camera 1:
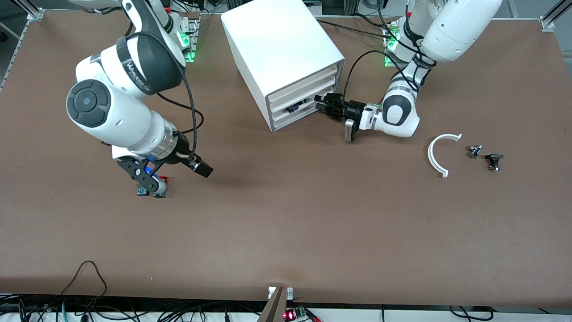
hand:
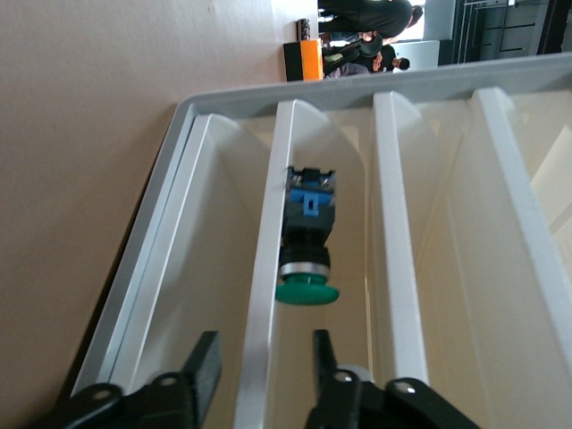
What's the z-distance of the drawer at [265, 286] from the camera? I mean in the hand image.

Close to 17 centimeters.

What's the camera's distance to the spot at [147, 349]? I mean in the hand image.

It's 18 centimeters away.

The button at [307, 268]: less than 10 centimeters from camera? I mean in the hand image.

nope

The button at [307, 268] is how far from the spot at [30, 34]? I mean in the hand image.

roughly 16 centimeters

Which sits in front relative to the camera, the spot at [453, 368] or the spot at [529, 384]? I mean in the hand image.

Closer: the spot at [529, 384]

